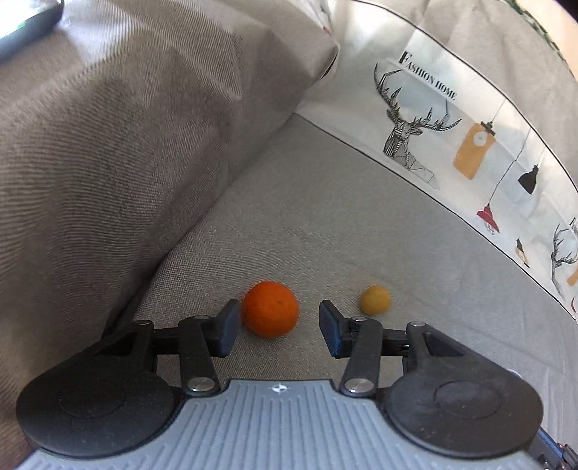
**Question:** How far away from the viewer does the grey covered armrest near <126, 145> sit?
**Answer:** Its depth is about 3.3 in.

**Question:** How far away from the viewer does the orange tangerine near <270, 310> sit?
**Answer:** Its depth is about 6.7 in.

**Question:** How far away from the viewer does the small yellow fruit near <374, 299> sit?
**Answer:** Its depth is about 8.6 in.

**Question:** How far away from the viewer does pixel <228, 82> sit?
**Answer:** Its depth is about 5.1 in.

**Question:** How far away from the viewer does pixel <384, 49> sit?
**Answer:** Its depth is about 14.0 in.

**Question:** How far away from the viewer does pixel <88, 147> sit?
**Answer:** Its depth is about 2.6 in.

